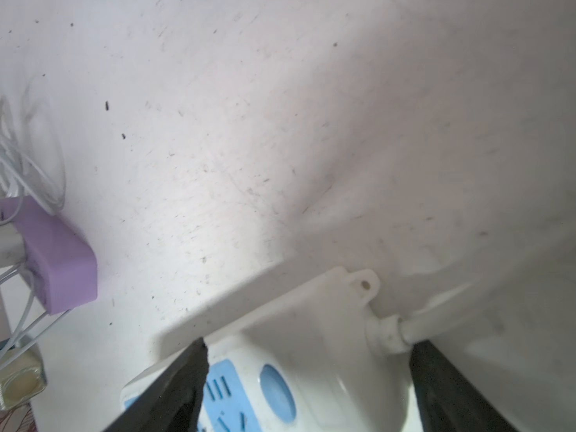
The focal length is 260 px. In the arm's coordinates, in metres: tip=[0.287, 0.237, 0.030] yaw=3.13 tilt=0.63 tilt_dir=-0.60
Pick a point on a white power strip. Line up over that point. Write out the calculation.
White power strip: pixel (323, 328)
Spot straight below the gripper: (312, 353)
Error right in the picture ≈ 0.006 m
Error up in the picture ≈ 0.012 m
Picture right, in the arm's axes = (cos(yaw), sin(yaw)) = (cos(3.13), sin(3.13)) = (-1.000, 0.012)
Picture up, in the arm's axes = (-sin(yaw), cos(yaw)) = (-0.012, -1.000)
Move = error right × picture right + error up × picture up = 0.006 × (-1.000, 0.012) + 0.012 × (-0.012, -1.000) = (-0.006, -0.012) m
Target = tip + move = (0.287, 0.237) + (-0.006, -0.012) = (0.281, 0.225) m
Length of the move = √((-0.006)² + (-0.012)²) = 0.013 m
Lined up already (within 0.02 m)? 0.013 < 0.02, so yes
